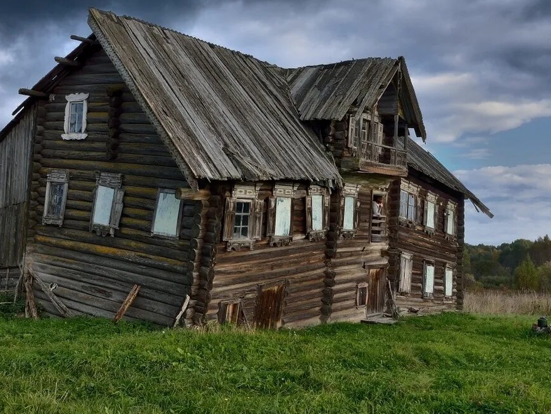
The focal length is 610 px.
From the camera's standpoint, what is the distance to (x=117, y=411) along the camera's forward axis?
25.7 feet

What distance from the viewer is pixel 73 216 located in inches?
719

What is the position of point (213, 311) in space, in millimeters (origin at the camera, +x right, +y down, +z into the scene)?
(-1608, 2702, 15894)

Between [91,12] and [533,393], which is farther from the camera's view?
[91,12]

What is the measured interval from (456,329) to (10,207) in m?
16.5

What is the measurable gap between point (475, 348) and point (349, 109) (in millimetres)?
8549

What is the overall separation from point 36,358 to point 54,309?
8283 millimetres

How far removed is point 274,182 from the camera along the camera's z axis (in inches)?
686

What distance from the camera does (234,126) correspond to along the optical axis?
17.7 meters

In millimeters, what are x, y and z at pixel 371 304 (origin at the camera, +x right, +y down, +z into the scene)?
(3792, 3861, 24567)

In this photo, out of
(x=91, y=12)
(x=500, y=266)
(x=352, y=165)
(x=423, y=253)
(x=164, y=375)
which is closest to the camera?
(x=164, y=375)

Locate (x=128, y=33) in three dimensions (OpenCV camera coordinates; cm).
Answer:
(-444, -524, 1804)

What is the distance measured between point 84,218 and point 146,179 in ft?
9.47

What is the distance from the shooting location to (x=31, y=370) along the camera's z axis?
9.80 metres

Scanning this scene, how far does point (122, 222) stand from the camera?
1690 cm

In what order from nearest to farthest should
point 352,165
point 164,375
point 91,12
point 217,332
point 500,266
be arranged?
point 164,375, point 217,332, point 91,12, point 352,165, point 500,266

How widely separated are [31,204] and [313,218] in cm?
911

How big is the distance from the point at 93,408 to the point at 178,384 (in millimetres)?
1772

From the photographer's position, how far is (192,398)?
8.59m

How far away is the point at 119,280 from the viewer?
1685 cm

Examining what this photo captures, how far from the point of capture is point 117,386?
9177 mm

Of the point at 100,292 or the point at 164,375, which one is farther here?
the point at 100,292

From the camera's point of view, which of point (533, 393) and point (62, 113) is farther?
point (62, 113)
